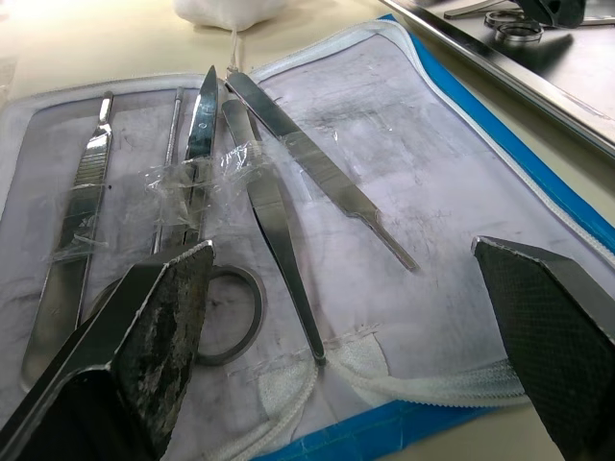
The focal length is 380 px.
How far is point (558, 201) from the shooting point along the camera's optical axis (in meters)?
0.111

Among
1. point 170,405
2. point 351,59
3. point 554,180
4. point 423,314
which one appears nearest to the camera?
point 170,405

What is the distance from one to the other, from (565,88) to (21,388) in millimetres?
212

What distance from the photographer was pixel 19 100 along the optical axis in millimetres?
178

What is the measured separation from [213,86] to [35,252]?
9.6 centimetres

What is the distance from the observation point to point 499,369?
0.269 feet

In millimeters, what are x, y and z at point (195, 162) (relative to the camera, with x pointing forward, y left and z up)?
(133, 40, 23)

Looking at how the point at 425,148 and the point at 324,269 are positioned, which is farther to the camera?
the point at 425,148

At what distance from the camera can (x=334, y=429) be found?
76 millimetres

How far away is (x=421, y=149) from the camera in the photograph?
0.426ft

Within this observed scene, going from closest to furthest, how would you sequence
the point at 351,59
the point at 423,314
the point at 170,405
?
the point at 170,405, the point at 423,314, the point at 351,59

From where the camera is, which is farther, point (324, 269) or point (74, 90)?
point (74, 90)

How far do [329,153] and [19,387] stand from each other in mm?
108

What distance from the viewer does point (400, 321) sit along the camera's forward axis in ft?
0.299

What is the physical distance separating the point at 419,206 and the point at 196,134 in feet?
0.282

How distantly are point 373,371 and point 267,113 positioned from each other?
10.6 centimetres

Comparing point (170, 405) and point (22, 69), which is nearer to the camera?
point (170, 405)

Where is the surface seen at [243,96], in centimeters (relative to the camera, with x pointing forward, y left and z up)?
(15.9, 2.7, 5.6)

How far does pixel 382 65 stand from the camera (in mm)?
170

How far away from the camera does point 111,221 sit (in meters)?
0.116

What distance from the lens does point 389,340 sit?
0.088 m

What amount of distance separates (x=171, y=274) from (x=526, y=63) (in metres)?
0.184

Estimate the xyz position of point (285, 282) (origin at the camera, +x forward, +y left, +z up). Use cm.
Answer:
(10.0, 0.6, -1.5)
